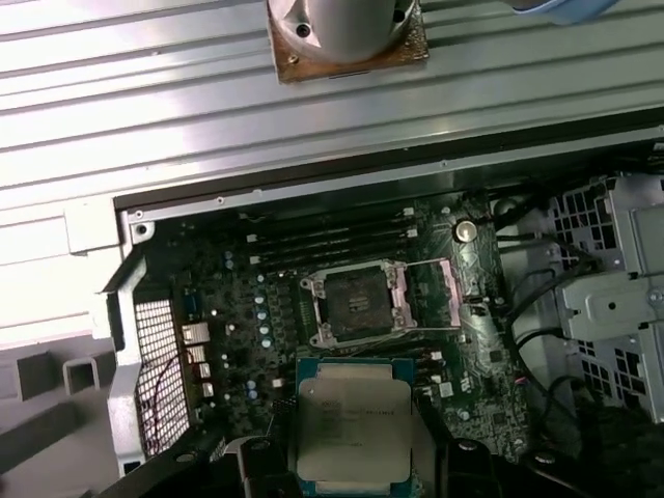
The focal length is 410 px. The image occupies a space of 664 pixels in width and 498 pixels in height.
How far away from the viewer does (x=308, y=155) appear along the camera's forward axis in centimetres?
42.3

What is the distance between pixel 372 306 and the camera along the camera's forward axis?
39.1 centimetres

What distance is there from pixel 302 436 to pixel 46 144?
0.432 m

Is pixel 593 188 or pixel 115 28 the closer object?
pixel 593 188

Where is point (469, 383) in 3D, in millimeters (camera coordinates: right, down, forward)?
(133, 124, 391)

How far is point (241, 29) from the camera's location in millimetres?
431

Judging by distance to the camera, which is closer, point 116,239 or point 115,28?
point 116,239

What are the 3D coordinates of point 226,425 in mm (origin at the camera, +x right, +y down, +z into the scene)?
(-97, 163, 387)

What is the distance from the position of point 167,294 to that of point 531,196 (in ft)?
1.181

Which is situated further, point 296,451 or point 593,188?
point 593,188

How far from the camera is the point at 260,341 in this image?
1.281ft

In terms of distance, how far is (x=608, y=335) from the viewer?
1.028 ft

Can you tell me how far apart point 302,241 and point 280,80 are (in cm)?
16.9

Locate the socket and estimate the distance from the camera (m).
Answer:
[359,301], 0.392 m

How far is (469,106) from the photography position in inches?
16.78

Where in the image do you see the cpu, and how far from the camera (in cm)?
(353, 425), 15.2 cm

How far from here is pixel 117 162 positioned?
42.1 cm

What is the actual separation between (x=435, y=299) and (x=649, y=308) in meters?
0.167

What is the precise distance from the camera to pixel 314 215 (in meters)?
0.397
